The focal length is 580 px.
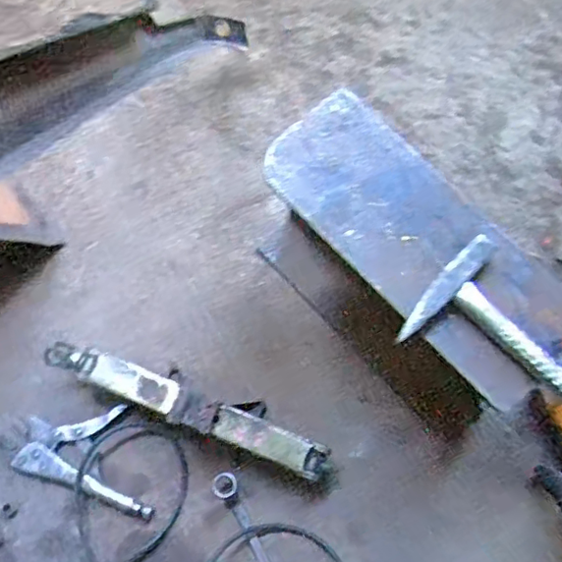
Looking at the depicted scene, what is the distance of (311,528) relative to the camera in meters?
0.683

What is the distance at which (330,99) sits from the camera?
0.580 m

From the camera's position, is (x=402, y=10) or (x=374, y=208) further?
(x=402, y=10)

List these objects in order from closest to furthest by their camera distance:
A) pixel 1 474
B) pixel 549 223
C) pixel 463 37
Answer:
1. pixel 1 474
2. pixel 549 223
3. pixel 463 37

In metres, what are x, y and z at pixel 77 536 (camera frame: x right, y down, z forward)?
(-0.244, 0.306, 0.681)

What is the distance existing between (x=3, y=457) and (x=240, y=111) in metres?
0.567

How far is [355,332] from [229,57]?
0.456m

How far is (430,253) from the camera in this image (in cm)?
52.9

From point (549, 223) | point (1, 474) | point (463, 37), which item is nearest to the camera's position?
point (1, 474)

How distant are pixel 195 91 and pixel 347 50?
9.15 inches

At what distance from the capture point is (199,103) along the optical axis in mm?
869

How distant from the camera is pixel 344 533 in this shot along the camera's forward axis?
682mm

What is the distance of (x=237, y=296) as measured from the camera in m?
0.783

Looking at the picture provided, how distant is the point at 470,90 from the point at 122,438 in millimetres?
665

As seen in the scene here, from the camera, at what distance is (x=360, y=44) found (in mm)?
877

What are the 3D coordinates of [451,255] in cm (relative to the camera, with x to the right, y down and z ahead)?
(15.1, -2.2, 52.2)

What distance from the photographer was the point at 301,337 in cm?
76.4

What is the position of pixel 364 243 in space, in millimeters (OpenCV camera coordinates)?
(75, -34, 533)

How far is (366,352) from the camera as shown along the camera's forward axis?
2.440ft

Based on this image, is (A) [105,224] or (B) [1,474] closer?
(B) [1,474]

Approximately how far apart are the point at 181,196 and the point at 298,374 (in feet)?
0.977

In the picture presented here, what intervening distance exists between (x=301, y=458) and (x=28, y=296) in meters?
0.416

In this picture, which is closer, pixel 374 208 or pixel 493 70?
pixel 374 208
